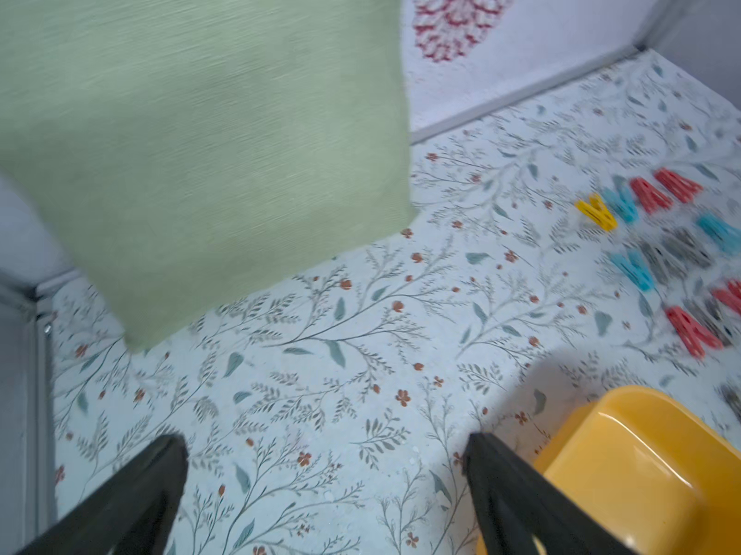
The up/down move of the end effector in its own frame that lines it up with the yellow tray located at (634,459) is twenty-two centimetres down.
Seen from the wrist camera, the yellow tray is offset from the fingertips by thirty-one centimetres to the right.
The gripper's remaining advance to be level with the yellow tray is fourteen centimetres.
